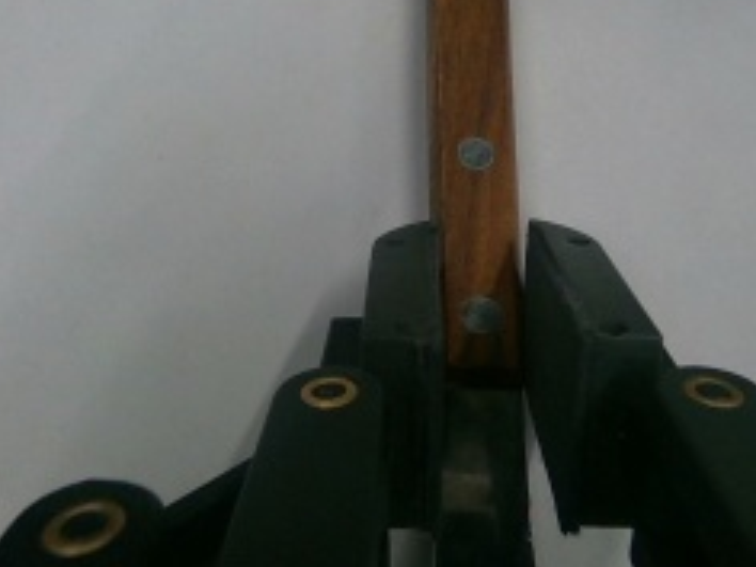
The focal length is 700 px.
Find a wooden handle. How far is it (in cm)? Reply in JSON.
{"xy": [475, 200], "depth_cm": 9.6}
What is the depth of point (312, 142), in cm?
12.6
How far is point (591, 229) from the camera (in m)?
0.12
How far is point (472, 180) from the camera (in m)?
0.10
